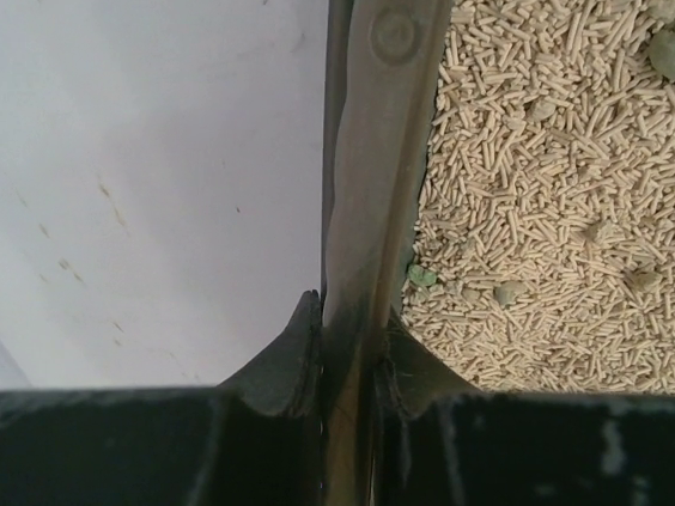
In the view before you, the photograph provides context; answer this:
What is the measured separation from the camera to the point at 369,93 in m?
0.076

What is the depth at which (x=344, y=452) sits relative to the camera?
0.322 ft

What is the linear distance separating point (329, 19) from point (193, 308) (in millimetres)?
170

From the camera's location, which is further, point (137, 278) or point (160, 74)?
point (137, 278)

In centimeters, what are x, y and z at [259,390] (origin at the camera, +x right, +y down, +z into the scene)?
(-1.2, 2.2, 7.5)

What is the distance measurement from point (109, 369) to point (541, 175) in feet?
1.016

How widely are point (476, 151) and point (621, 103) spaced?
40mm

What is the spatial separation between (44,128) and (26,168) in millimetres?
35

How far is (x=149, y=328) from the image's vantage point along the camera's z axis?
28.4 centimetres

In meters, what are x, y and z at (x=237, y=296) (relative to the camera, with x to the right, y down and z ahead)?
(-0.050, 0.022, 0.237)

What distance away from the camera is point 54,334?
13.20 inches

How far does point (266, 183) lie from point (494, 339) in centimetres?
10.9

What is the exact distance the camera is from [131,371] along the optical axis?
0.320 meters

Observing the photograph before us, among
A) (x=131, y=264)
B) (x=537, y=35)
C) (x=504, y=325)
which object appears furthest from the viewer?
(x=131, y=264)

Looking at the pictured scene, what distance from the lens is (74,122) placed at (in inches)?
8.65

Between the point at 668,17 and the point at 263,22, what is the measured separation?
0.119m

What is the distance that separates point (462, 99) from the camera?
0.436 feet

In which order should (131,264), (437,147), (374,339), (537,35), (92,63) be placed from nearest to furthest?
(374,339) < (537,35) < (437,147) < (92,63) < (131,264)

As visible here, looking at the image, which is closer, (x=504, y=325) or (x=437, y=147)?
(x=437, y=147)

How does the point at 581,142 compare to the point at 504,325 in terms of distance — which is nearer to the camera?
the point at 581,142

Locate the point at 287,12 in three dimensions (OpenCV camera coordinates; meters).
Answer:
(-0.016, -0.080, 0.154)

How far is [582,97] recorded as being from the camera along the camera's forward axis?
0.405ft

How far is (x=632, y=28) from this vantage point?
0.367 ft
